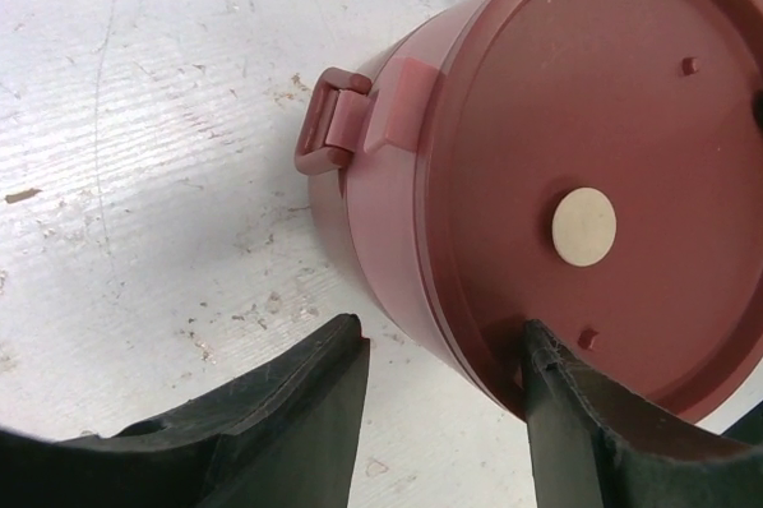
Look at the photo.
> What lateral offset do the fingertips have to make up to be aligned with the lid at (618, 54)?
0.049 metres right
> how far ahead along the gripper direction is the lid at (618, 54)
~0.061 metres
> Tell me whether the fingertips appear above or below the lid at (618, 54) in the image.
below
